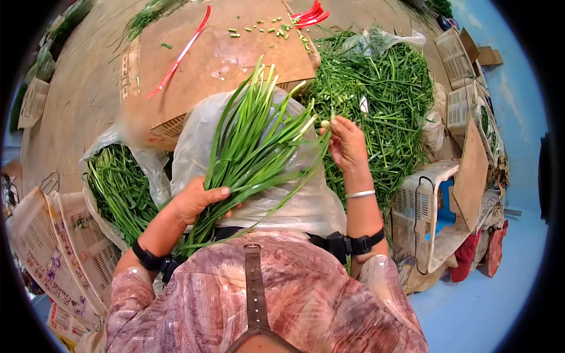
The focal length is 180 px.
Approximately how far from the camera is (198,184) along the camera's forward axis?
0.947 ft

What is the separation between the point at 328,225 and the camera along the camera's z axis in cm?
38.5

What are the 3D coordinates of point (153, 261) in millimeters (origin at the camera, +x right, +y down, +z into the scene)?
(-228, 152, 234)

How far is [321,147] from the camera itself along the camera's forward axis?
1.134ft

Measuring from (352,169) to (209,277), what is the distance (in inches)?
11.39

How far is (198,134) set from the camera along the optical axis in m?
0.31

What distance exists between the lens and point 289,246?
241 mm

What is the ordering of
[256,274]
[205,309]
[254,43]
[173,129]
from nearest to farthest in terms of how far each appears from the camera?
[205,309]
[256,274]
[254,43]
[173,129]

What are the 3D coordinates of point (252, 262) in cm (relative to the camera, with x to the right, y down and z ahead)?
(-3.7, 10.8, 20.8)

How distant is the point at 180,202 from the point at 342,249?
1.033 ft

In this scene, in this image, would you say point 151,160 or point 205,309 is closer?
point 205,309

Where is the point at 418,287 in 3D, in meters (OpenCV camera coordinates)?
(1.116, 0.899, 0.941)

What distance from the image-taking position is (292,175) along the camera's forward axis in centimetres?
33.5

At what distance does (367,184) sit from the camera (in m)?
0.31

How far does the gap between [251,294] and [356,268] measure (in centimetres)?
24.8

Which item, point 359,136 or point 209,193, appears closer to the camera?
point 209,193

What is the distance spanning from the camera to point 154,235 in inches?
9.55

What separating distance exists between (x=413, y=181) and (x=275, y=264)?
0.81 meters

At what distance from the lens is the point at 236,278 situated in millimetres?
187

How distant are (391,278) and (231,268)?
9.11 inches

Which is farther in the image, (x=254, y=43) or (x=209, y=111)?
(x=254, y=43)

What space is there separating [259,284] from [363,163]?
264 mm

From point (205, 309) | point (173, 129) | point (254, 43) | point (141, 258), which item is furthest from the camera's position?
point (173, 129)
